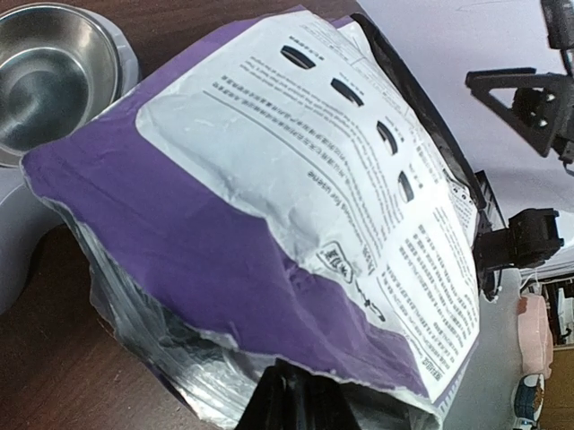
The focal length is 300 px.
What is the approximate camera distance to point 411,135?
15.0 cm

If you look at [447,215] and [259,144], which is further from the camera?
[447,215]

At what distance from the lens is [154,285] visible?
0.252 ft

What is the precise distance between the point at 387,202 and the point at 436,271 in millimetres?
57

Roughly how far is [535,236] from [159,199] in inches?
18.80

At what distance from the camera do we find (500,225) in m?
0.583

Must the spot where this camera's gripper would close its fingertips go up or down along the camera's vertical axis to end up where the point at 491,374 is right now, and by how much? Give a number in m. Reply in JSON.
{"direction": "down", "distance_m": 0.222}

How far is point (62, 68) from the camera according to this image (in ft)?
0.500

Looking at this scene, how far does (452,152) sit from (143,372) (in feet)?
1.081

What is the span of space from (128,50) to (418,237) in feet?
0.726

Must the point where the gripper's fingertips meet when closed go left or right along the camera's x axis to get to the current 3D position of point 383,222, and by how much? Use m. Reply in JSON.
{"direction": "right", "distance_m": 0.040}

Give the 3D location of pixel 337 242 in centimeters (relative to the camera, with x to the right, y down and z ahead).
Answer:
(1.6, 0.7, 11.4)

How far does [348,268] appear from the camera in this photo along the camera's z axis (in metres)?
0.118

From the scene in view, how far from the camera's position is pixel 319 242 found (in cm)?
10.9

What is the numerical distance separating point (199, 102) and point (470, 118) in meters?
0.610

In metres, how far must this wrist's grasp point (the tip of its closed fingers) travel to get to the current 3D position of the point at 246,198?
0.065

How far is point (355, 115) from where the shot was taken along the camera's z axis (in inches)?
5.07

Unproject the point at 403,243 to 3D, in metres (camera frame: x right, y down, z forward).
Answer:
(0.055, 0.010, 0.146)

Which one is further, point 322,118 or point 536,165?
point 536,165

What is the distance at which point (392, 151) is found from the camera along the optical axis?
0.458 ft

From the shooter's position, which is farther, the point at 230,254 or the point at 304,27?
the point at 304,27

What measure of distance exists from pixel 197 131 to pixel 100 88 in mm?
128

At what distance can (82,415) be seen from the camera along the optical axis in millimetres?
131

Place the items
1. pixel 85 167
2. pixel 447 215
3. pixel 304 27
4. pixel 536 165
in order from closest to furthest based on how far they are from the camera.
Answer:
1. pixel 85 167
2. pixel 304 27
3. pixel 447 215
4. pixel 536 165

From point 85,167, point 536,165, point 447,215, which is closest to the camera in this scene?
point 85,167

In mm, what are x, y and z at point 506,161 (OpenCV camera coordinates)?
(455, -135, 532)

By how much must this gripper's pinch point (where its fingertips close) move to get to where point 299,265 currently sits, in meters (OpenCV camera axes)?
(0.000, -0.038, 0.013)
